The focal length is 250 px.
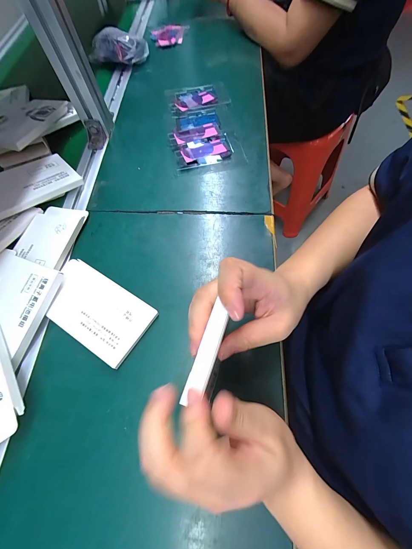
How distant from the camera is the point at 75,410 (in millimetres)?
282

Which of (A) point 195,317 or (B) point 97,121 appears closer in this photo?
(A) point 195,317

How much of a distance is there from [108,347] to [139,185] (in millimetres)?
267

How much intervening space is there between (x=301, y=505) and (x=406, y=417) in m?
0.097

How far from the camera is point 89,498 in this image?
0.805ft

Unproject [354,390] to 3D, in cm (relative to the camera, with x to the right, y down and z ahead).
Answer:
(12.6, 9.8, 21.1)

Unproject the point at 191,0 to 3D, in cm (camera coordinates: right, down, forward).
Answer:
(-4.7, -87.9, 79.8)

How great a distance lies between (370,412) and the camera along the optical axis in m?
0.194

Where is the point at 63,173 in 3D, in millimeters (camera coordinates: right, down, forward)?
(-235, -166, 410)

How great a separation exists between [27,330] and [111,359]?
0.356 feet

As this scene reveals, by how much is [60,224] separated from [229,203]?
0.259m

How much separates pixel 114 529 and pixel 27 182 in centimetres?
46.1

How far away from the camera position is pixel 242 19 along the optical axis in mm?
600

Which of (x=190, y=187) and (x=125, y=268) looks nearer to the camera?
(x=125, y=268)

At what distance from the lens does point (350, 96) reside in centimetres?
71.2

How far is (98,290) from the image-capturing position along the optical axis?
329mm

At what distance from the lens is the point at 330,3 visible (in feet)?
1.600

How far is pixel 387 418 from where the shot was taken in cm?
18.3

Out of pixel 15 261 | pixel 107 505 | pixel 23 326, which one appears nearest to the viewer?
pixel 107 505

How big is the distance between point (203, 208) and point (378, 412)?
1.060 ft

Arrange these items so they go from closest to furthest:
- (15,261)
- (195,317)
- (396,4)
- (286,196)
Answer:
(195,317) < (15,261) < (396,4) < (286,196)

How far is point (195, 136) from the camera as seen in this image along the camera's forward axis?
0.453 metres

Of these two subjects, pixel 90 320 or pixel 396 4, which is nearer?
pixel 90 320
